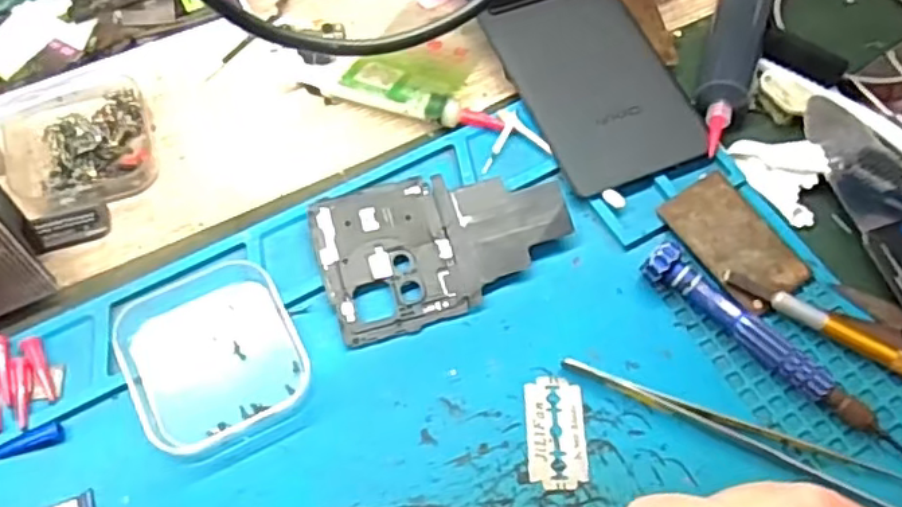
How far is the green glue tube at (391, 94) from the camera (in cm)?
35.3
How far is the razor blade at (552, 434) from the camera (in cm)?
28.8
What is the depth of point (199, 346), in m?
0.290
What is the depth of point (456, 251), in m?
0.318
